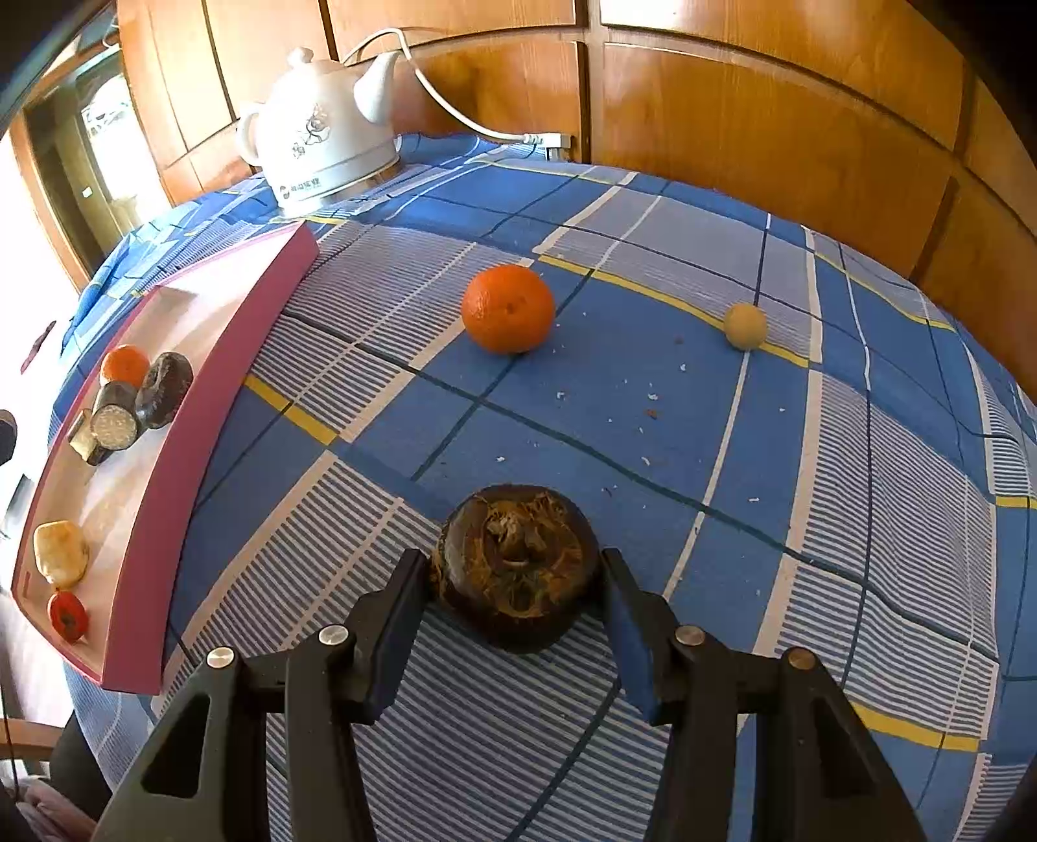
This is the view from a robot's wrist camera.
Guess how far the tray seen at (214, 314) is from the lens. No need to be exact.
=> 22 cm
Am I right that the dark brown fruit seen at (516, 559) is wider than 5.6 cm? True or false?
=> false
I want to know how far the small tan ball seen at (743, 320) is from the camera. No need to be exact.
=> 16 cm
